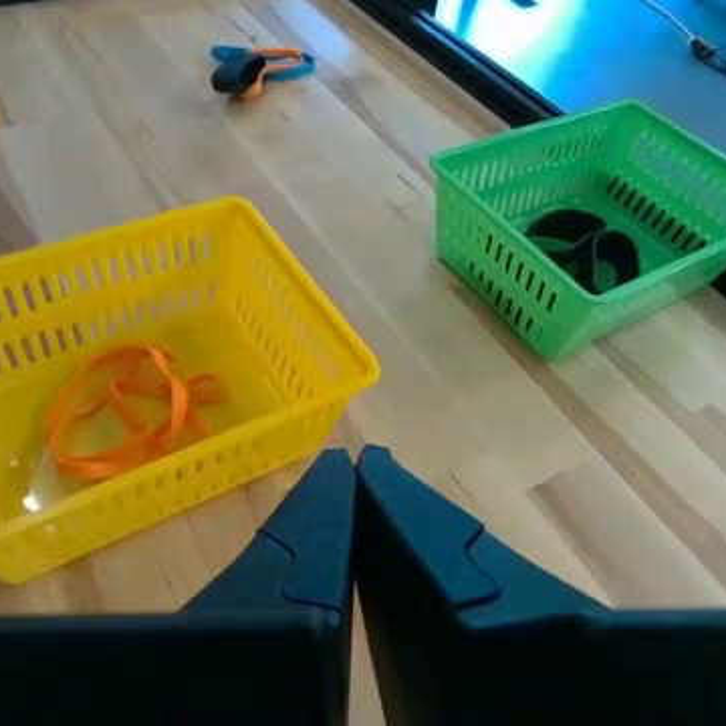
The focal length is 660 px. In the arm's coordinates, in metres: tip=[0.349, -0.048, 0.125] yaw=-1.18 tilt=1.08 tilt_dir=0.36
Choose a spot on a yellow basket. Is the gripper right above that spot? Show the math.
Yellow basket: pixel (184, 281)
Going straight down, the gripper lands at: (303, 694)
Error right in the picture ≈ -0.055 m
Error up in the picture ≈ 0.161 m
Picture right, in the arm's axes = (cos(yaw), sin(yaw)) = (cos(-1.18), sin(-1.18)) = (0.381, -0.925)
Picture up, in the arm's axes = (-sin(yaw), cos(yaw)) = (0.925, 0.381)
Move = error right × picture right + error up × picture up = -0.055 × (0.381, -0.925) + 0.161 × (0.925, 0.381) = (0.128, 0.112) m
Goal = tip + move = (0.349, -0.048) + (0.128, 0.112) = (0.477, 0.064) m
Distance to move = √(0.128² + 0.112²) = 0.170 m
Lined up (within 0.02 m)? 0.170 ≥ 0.02, so no
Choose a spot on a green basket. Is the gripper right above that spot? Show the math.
Green basket: pixel (610, 162)
Going straight down, the gripper lands at: (303, 694)
Error right in the picture ≈ 0.180 m
Error up in the picture ≈ 0.286 m
Picture right, in the arm's axes = (cos(yaw), sin(yaw)) = (cos(-1.18), sin(-1.18)) = (0.381, -0.925)
Picture up, in the arm's axes = (-sin(yaw), cos(yaw)) = (0.925, 0.381)
Move = error right × picture right + error up × picture up = 0.180 × (0.381, -0.925) + 0.286 × (0.925, 0.381) = (0.333, -0.058) m
Goal = tip + move = (0.349, -0.048) + (0.333, -0.058) = (0.682, -0.106) m
Distance to move = √(0.333² + (-0.058)²) = 0.338 m
Lined up (within 0.02 m)? 0.338 ≥ 0.02, so no
